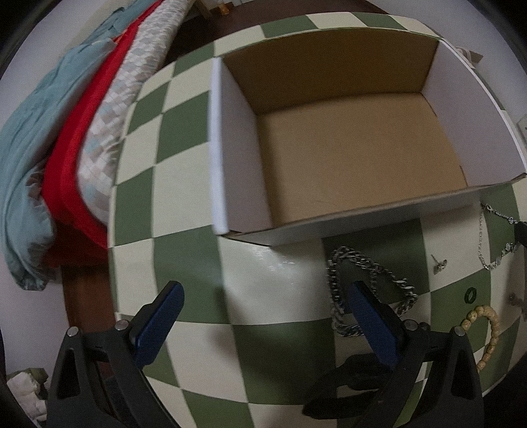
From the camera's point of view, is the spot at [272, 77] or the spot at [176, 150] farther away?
spot at [176, 150]
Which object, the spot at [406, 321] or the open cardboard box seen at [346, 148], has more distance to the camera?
open cardboard box seen at [346, 148]
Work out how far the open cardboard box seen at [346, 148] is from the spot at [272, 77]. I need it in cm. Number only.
7.8
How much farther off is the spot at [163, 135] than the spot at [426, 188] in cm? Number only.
8.4
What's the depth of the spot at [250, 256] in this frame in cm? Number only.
14.5
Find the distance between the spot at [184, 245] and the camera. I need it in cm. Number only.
16.3
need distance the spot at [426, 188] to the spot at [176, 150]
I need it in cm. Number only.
22.9
